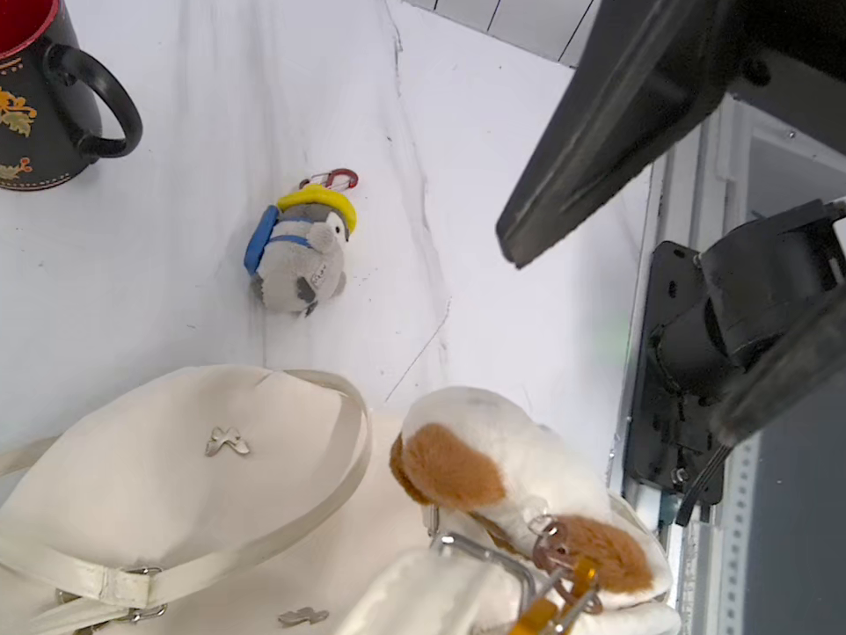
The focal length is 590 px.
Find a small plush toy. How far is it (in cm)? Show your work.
Location: (296, 251)
Edge pixels: (287, 312), (312, 176)
Span in pixels = sqrt((312 - 287)^2 + (312 - 176)^2) = 138 px
Physical span: about 8.9 cm
Depth = focal length * physical span / span in pixels = 590 * 8.9 / 138 = 38.1 cm
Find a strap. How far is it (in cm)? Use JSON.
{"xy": [9, 547], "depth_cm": 26.7}
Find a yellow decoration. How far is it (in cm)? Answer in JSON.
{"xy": [314, 195], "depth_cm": 40.3}
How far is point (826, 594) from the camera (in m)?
0.411
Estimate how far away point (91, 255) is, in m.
0.414
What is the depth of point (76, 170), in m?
0.425
